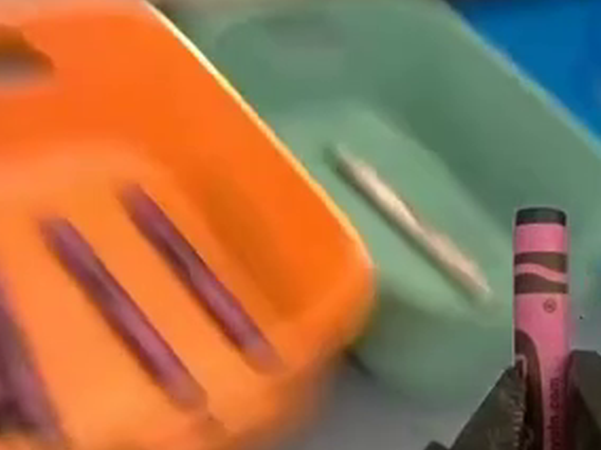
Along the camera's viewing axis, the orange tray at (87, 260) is 23.6 cm out.
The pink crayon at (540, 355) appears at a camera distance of 9.3 cm.
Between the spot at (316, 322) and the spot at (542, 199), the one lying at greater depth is the spot at (542, 199).
